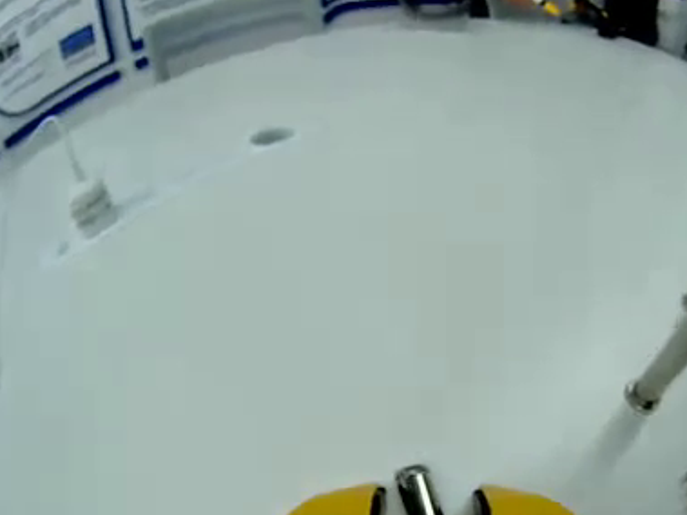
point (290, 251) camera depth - 215 millimetres
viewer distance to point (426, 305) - 172 millimetres
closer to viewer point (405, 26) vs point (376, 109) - Point (376, 109)
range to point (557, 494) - 99 millimetres
